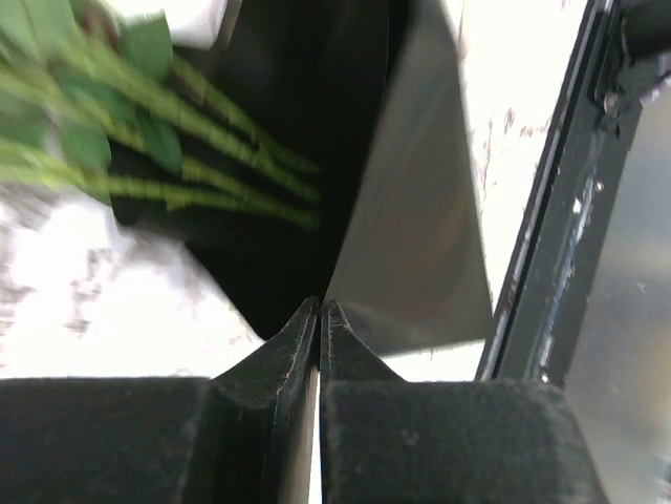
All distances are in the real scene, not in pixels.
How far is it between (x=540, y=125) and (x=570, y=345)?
0.267m

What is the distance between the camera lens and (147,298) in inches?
10.13

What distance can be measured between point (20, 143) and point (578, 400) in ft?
2.011

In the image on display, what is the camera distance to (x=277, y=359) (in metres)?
0.091

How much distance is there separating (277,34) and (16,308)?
0.230 m

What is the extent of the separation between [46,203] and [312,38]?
19.8 centimetres

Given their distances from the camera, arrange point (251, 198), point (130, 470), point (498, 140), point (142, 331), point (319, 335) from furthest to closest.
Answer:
point (498, 140) → point (251, 198) → point (142, 331) → point (319, 335) → point (130, 470)

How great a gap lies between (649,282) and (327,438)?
0.714 metres

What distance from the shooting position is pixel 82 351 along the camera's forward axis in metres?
0.242

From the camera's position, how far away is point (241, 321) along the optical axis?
290mm

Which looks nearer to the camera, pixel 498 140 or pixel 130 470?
pixel 130 470

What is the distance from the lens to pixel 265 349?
0.321ft

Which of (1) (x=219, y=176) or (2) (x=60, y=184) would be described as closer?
(2) (x=60, y=184)

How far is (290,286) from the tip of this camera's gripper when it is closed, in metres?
0.149

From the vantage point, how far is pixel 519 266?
44.3cm

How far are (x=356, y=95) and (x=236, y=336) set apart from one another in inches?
7.41

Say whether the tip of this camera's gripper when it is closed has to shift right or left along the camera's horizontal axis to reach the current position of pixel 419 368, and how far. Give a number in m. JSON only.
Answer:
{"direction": "right", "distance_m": 0.082}

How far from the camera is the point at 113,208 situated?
0.243 m

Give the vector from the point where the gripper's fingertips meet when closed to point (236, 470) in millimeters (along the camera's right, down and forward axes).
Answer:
(-5, 5, -104)

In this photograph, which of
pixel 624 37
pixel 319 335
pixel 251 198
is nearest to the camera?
pixel 319 335

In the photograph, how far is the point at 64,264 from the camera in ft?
0.766

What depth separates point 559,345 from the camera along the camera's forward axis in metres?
0.487

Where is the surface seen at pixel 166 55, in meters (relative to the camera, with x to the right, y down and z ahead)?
(-0.100, -0.118, 0.237)

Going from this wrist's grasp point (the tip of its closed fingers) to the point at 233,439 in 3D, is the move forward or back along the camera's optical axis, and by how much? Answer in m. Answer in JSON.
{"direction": "back", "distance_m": 0.106}

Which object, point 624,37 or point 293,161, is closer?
point 293,161

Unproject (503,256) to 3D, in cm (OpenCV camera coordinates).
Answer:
(17.2, 0.0, 42.4)

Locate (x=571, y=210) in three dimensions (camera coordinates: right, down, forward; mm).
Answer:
(274, -54, 478)
